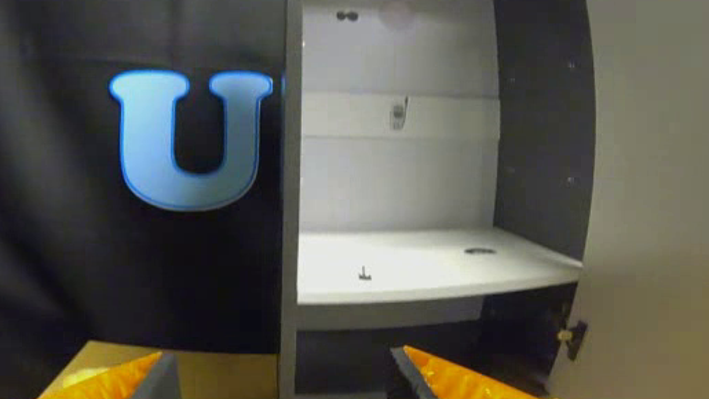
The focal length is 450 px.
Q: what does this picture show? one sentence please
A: an open, mostly empty cabinet with a white shelf, next to a dark surface with a big light blue letter on it.
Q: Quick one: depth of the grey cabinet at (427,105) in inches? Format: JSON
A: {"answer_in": 28.0}
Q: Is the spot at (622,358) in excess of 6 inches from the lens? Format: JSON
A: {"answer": true}
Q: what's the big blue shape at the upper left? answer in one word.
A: letter
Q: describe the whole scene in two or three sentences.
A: a cabinet stands open with its door swung out to the right, showing a pale interior and a nearly bare white shelf. to the left is a dark backdrop with a large blue letter u, and something tan sits below it. two orange-tipped gripper fingers poke in along the bottom edge.
